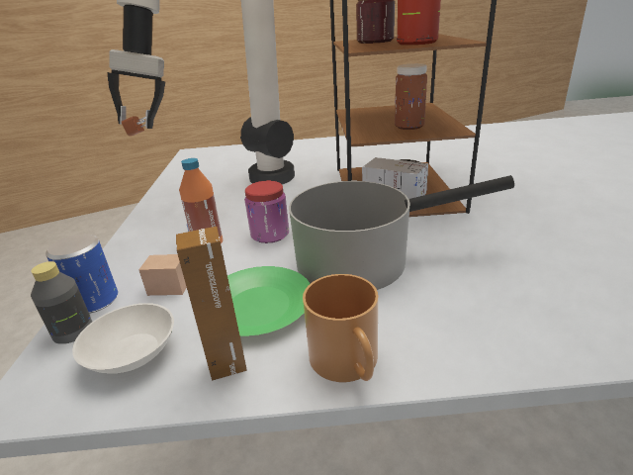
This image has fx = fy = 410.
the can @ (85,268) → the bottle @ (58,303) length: 3 in
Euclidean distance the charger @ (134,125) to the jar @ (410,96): 22 in
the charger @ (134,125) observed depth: 32 in
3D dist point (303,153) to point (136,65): 24 in
